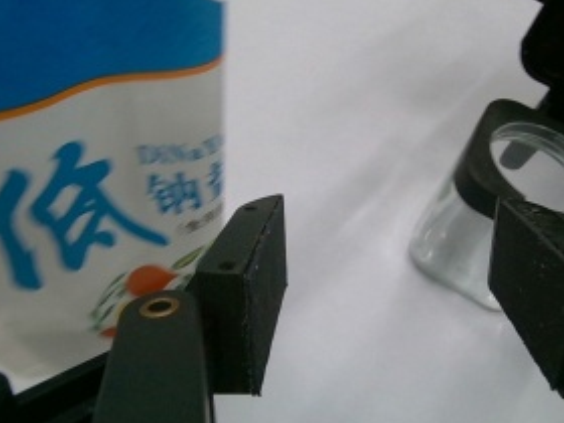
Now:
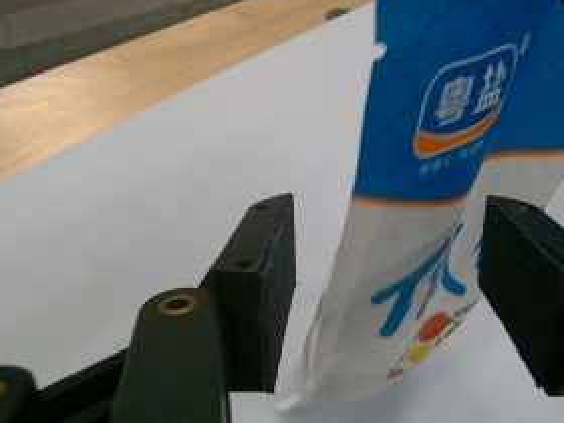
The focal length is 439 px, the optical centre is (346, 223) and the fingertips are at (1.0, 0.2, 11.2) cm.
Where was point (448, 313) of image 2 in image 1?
[162, 265]
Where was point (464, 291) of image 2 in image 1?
[165, 240]
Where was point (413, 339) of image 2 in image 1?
[117, 293]
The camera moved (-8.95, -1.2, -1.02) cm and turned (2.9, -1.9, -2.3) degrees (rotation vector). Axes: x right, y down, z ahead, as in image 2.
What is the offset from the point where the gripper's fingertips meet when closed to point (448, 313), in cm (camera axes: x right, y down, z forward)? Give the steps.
Same point in image 1: (162, 265)
Lens distortion: small
Without the rotation = (162, 265) rotated by (-2.9, 1.9, 2.3) degrees = (176, 280)
Shift in x = 176 - 448 = -272 px
Pixels from centre = 176 - 346 = -170 px
Depth = (focal length · move right - pixels from centre · move ahead) / shift = (439 · (-8.95) - (-170) · (-1.02)) / (-272) = (-3929.05 - 173.4) / (-272) = -4102.45 / (-272) = 15.1 cm
Right of the camera = (x - centre x) · depth / focal length = (448 - 346) · 15.1 / 439 = 3.5 cm
Down from the camera = (y - centre y) · depth / focal length = (313 - 223) · 15.1 / 439 = 3.1 cm
Offset = (right, down, depth) - fingertips = (3.5, 3.1, 15.1) - (1.0, 0.2, 11.2) = (2.5, 2.9, 3.9) cm
If I closed now, would that point be between the fingertips? no
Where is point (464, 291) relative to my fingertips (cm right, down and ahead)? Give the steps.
Same point in image 1: (165, 240)
Lens distortion: small
Without the rotation = (165, 240) rotated by (-2.9, 1.9, 2.3) degrees = (180, 255)
Shift in x = 180 - 464 = -284 px
Pixels from centre = 180 - 346 = -166 px
Depth = (focal length · move right - pixels from centre · move ahead) / shift = (439 · (-8.95) - (-166) · (-1.02)) / (-284) = (-3929.05 - 169.32) / (-284) = -4098.37 / (-284) = 14.4 cm
Right of the camera = (x - centre x) · depth / focal length = (464 - 346) · 14.4 / 439 = 3.9 cm
Down from the camera = (y - centre y) · depth / focal length = (291 - 223) · 14.4 / 439 = 2.2 cm
Offset = (right, down, depth) - fingertips = (3.9, 2.2, 14.4) - (1.0, 0.2, 11.2) = (2.9, 2.0, 3.2) cm
If I closed now, would that point be between the fingertips? no
